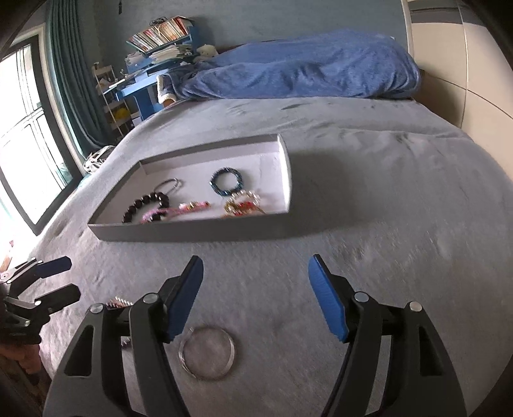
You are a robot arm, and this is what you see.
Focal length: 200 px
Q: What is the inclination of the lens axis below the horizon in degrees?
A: 41
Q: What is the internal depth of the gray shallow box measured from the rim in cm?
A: 3.3
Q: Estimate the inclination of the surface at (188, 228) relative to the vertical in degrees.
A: 2
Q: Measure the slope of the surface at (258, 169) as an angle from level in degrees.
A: 2
